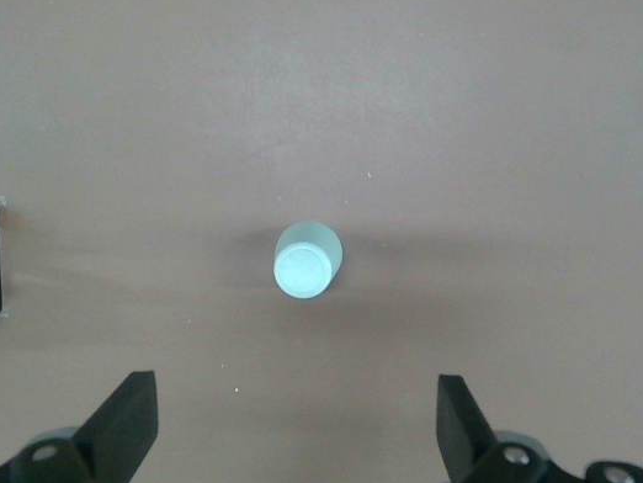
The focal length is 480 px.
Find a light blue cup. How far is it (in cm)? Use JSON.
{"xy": [309, 253], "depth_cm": 46.2}
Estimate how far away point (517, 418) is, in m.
0.565
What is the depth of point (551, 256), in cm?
53.9
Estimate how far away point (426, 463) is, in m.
0.574
